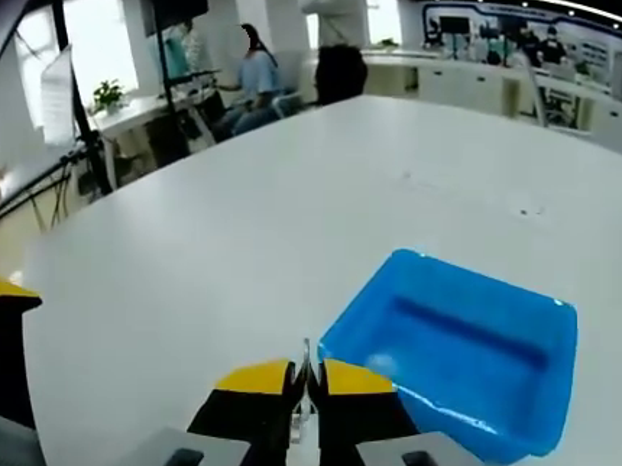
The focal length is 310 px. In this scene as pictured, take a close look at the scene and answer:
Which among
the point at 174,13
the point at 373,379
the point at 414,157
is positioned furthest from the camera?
the point at 174,13

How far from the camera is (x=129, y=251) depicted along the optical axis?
379mm

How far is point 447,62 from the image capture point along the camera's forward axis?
2241 mm

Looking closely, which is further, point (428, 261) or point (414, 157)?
point (414, 157)

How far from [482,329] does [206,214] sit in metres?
0.389

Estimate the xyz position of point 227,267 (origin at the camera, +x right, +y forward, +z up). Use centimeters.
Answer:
(-9.5, 33.8, -4.0)

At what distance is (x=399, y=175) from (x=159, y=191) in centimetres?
44.0

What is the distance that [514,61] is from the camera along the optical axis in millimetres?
3500

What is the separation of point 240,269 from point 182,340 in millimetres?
107

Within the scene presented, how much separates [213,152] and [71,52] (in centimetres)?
43.7

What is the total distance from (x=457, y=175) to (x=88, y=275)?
0.587 meters

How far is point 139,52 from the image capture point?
3.338m

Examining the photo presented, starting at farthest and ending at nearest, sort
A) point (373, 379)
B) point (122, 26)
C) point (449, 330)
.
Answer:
point (122, 26) > point (449, 330) > point (373, 379)

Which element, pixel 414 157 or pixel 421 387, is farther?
pixel 414 157

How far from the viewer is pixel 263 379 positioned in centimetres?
9.0

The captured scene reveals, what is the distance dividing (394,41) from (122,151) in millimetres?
4812

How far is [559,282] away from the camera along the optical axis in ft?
0.815

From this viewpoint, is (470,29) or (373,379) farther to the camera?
(470,29)

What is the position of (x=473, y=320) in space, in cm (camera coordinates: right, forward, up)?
(13.8, 22.7, -7.7)

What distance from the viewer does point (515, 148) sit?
549 mm

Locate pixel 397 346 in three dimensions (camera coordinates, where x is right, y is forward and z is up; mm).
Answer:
(70, 232, -94)

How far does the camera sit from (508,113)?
7.258 ft

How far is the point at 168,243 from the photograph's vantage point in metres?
0.386
